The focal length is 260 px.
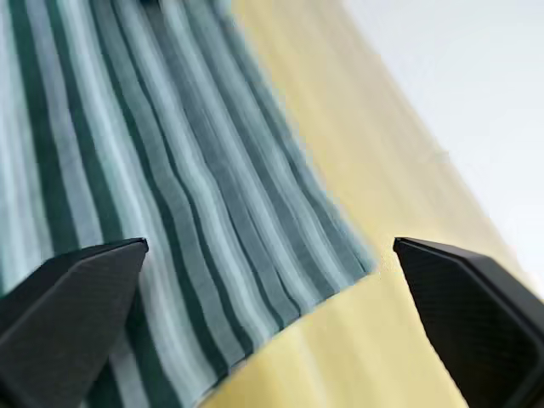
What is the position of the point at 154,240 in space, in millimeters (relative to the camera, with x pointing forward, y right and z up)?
(114, -53, -9)

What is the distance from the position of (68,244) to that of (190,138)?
0.280 ft

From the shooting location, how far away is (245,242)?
0.143 m

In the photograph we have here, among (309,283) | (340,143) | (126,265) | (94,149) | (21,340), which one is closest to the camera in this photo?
(21,340)

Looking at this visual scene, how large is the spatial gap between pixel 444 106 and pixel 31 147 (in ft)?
2.577

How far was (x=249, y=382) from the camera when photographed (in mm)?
112

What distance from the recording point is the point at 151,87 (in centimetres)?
15.2

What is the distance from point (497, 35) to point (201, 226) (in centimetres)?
77.9

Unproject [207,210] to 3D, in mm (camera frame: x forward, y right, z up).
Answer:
(137, -35, 5)

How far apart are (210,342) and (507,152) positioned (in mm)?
723

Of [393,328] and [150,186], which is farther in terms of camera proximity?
[393,328]

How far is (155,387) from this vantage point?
9.0cm

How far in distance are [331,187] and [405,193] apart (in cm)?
17.0

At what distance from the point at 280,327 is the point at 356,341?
6.0 centimetres

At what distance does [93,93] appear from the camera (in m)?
0.126

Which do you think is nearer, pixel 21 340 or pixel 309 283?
pixel 21 340

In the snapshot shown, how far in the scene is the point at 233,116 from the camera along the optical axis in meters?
0.187

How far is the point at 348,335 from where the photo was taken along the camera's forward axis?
0.160 metres

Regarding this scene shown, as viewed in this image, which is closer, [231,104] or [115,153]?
[115,153]

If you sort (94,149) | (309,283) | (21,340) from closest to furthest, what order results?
1. (21,340)
2. (94,149)
3. (309,283)

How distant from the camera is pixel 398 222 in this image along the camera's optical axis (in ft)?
0.952

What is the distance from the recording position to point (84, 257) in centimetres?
6.4

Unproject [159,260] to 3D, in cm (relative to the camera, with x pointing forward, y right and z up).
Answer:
(11.1, -4.9, -1.8)
